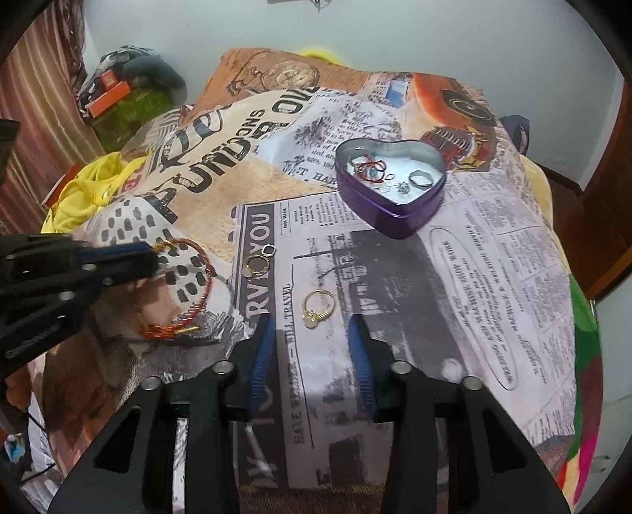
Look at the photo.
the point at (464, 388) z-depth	6.1 cm
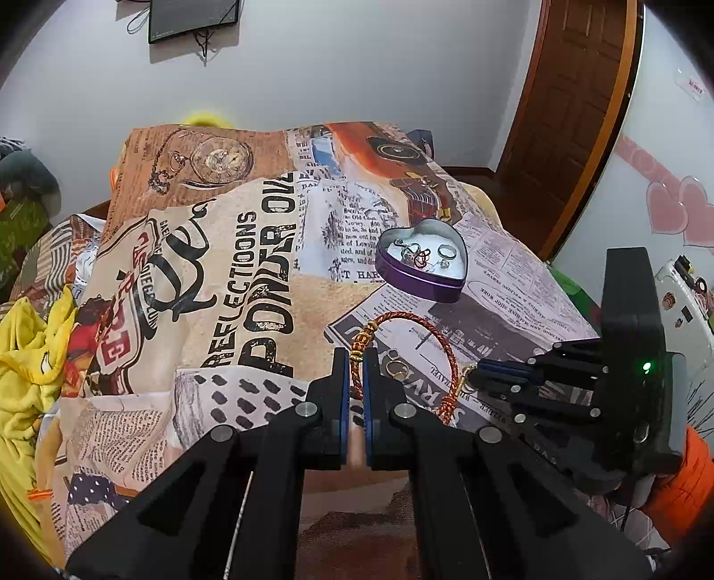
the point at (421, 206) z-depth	38.7 cm
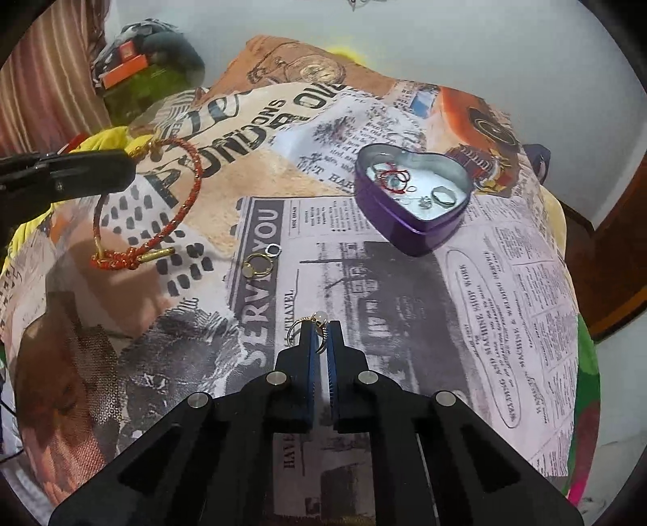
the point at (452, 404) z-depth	5.9 cm
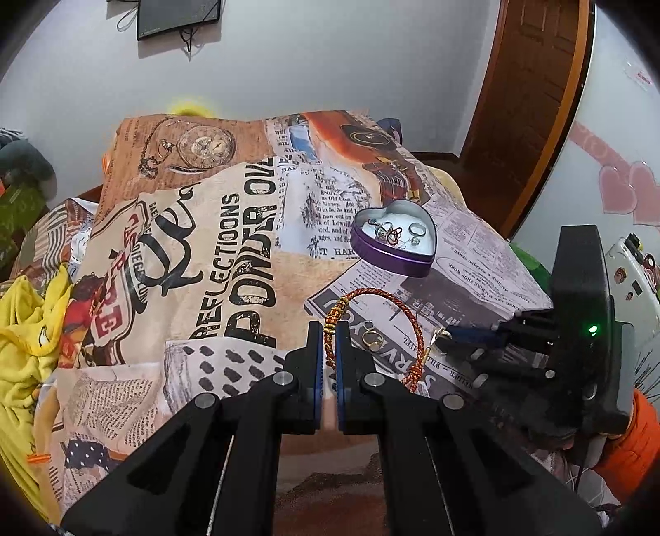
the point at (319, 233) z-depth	29.2 cm
